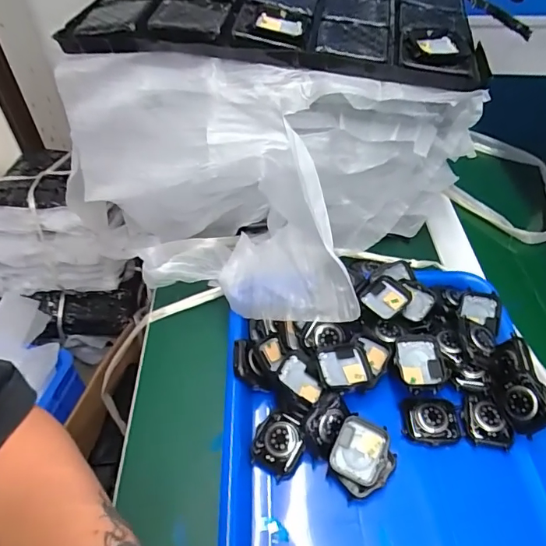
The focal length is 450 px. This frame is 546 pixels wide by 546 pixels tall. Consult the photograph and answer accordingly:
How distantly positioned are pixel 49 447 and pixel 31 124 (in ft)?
4.080

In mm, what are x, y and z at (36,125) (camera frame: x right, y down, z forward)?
(-655, -410, 1293)

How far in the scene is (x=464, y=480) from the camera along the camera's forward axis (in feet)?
1.088

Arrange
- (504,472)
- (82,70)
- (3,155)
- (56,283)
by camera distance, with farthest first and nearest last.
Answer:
(3,155)
(56,283)
(82,70)
(504,472)

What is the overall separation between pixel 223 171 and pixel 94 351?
3.150 feet

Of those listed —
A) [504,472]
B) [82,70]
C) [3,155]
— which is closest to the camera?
[504,472]

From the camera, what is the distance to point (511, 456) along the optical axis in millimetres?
332

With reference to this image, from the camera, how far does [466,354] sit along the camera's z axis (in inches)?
14.18

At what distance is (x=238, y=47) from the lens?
34.2 centimetres

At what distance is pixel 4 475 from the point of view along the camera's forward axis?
287 mm

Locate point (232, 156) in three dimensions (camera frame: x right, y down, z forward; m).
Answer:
(-0.030, -0.089, 0.348)

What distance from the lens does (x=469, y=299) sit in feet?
1.297

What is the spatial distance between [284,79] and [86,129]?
179 millimetres

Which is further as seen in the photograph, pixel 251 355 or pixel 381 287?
pixel 381 287

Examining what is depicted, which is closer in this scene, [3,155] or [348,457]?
[348,457]

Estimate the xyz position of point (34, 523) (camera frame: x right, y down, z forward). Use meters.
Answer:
(-0.139, 0.146, 0.270)

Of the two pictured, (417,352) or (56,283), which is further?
(56,283)

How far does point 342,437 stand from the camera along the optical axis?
335 millimetres

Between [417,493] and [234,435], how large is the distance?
143 mm

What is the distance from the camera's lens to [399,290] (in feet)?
1.351

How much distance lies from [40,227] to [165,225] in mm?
617

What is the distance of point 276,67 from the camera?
34.5 cm

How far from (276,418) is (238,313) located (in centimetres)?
9.5
